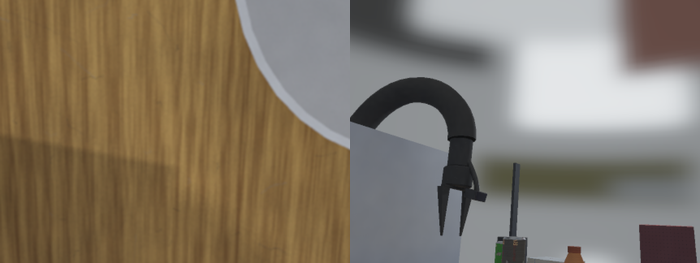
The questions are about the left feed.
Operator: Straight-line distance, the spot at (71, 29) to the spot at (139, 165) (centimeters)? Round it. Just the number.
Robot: 6
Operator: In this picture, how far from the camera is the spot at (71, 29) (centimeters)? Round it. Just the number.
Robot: 21
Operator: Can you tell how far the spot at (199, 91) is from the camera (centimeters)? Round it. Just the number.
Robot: 21
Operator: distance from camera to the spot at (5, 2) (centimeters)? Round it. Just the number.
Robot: 21
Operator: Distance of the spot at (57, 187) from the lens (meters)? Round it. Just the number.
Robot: 0.22
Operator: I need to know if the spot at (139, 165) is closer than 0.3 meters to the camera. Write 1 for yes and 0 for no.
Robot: 1
